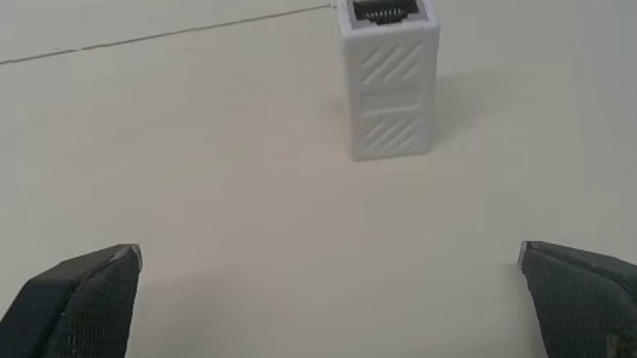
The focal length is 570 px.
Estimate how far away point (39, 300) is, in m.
0.071
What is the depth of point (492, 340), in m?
0.097
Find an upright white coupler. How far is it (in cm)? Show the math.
Position in the image: (387, 74)
Endpoints: (346, 77), (435, 68)
Apparent size = √((435 - 346)² + (77 - 68)²) = 89 px
Real size ≈ 1.8 cm
Distance from the camera = focal length × real size / apparent size = 570 × 1.8 / 89 = 11.5 cm
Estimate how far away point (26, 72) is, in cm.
16.5
